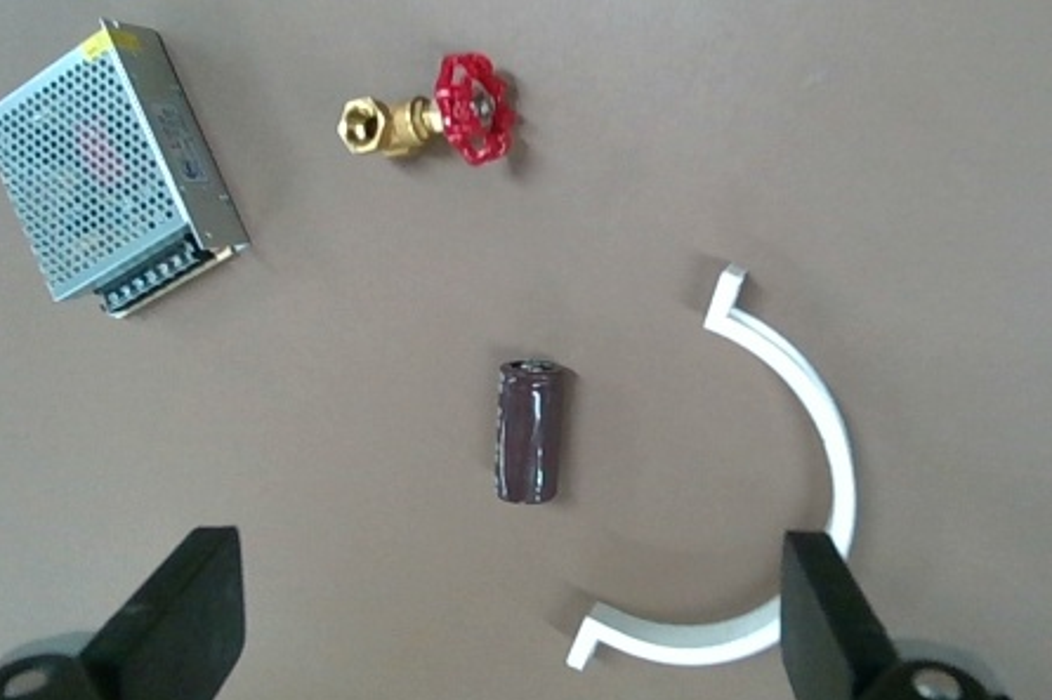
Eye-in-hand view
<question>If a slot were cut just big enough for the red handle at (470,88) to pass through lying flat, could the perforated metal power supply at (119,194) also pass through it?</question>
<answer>No</answer>
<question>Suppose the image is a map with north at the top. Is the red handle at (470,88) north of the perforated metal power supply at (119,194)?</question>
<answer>Yes</answer>
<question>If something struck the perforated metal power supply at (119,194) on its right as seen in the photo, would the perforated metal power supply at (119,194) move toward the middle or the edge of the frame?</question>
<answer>The edge</answer>
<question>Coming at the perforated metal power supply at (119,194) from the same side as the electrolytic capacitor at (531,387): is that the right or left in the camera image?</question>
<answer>Right</answer>
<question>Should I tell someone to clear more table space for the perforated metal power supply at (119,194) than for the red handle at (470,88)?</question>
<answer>Yes</answer>
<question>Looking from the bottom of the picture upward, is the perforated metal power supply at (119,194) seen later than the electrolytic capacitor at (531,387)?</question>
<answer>Yes</answer>
